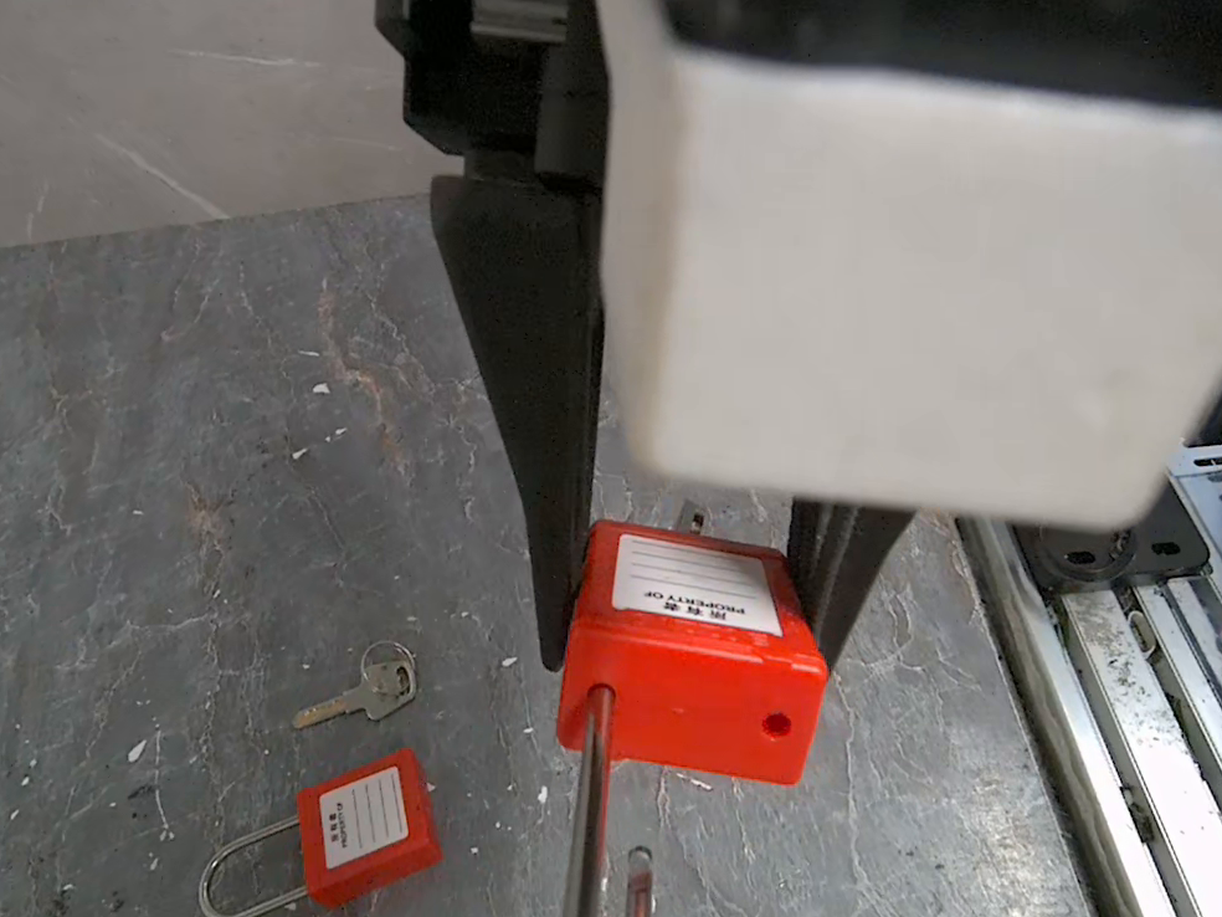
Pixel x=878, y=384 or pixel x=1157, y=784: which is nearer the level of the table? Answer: pixel x=1157, y=784
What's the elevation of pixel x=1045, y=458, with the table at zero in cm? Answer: 27.8cm
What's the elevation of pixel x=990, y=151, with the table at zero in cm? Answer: 29.3cm
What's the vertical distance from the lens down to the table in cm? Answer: 31.3cm
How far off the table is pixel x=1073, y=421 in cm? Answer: 28.0cm
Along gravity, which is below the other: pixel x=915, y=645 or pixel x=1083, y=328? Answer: pixel x=915, y=645
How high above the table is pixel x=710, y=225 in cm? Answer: 29.1cm
